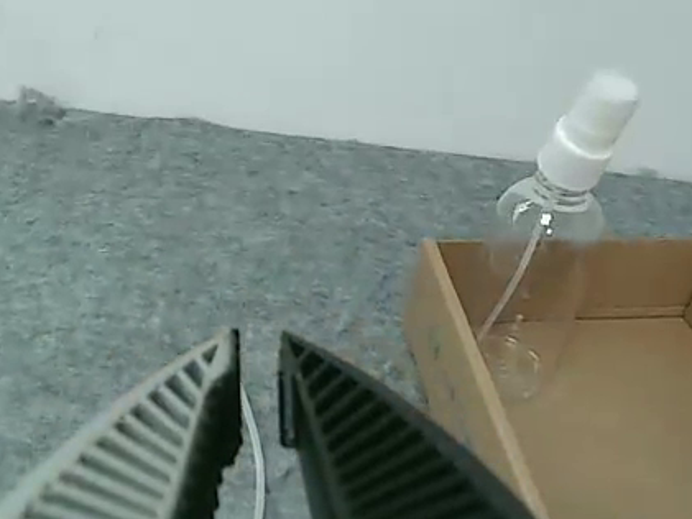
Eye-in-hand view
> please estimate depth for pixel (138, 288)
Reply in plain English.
Pixel (138, 288) is at a depth of 35.6 centimeters.
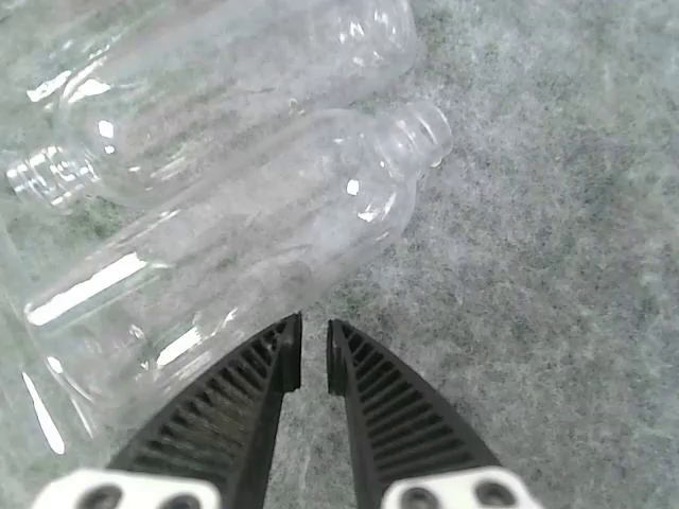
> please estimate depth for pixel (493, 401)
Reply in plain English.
Pixel (493, 401) is at a depth of 14.0 centimeters.
